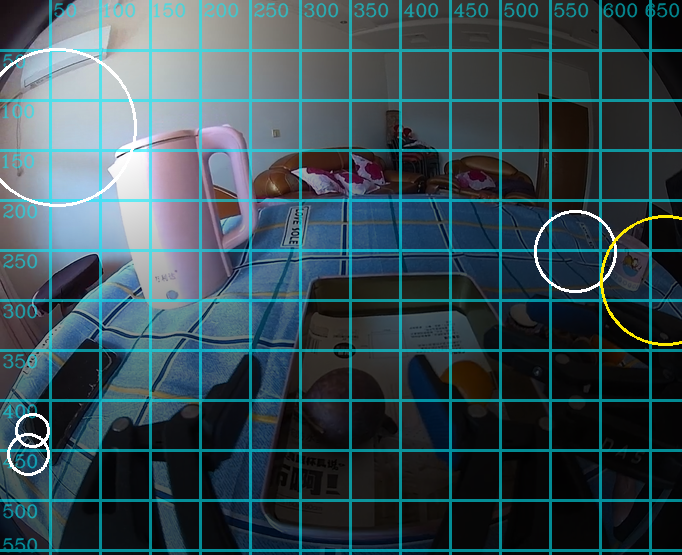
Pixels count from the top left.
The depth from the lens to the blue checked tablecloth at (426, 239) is 0.367 m.
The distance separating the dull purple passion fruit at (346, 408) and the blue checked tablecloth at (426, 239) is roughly 0.311 m.
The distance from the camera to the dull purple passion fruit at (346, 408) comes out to 0.122 m.
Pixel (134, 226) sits 0.241 m from the camera.
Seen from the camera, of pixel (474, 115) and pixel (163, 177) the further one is pixel (474, 115).
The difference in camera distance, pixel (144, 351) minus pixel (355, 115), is -2.925 m.
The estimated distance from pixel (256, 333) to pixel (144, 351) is 0.133 m.
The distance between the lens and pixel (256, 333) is 0.241 m.
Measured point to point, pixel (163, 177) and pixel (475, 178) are 3.517 m apart.
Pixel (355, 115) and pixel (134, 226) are 3.850 m apart.
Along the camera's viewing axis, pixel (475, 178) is 2.774 m out.
